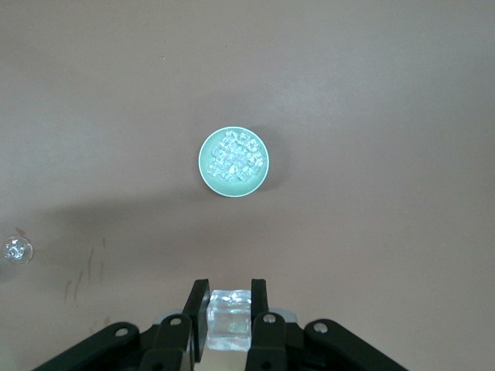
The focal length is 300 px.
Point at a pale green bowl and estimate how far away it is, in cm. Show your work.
Position in the image: (237, 188)
Opposite edges: (199, 161), (268, 161)
Apparent size = 268 - 199 = 69 px
True size ~ 13.4 cm
Distance = focal length * true size / apparent size = 300 * 13.4 / 69 = 58.3 cm
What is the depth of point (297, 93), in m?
0.585
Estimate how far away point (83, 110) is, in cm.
62.0
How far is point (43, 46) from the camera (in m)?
0.603
